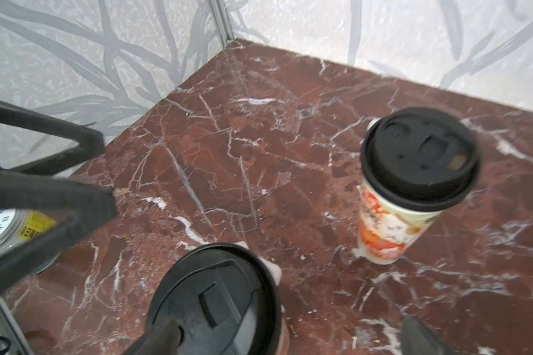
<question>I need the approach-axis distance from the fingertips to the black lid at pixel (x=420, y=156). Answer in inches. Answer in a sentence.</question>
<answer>For the fingertips to be even with the black lid at pixel (x=420, y=156), the arm must advance 4.5in.</answer>
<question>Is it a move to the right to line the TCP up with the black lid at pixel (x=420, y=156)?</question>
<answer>yes</answer>
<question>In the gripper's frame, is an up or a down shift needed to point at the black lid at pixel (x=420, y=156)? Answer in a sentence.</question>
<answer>In gripper coordinates, pointing straight at the black lid at pixel (x=420, y=156) requires the gripper to move up.</answer>
